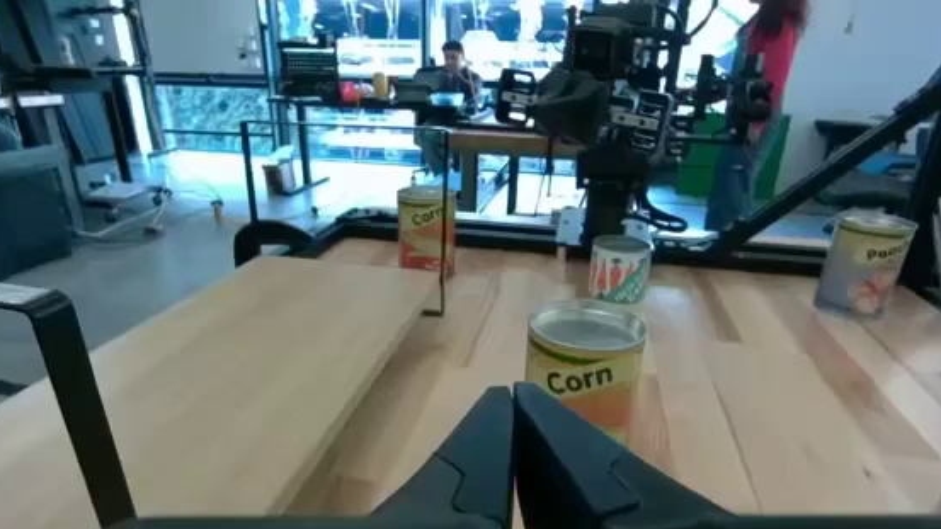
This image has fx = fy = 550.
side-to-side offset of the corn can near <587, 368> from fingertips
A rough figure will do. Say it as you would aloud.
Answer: right fifty-five millimetres
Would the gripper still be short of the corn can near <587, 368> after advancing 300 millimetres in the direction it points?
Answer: nope
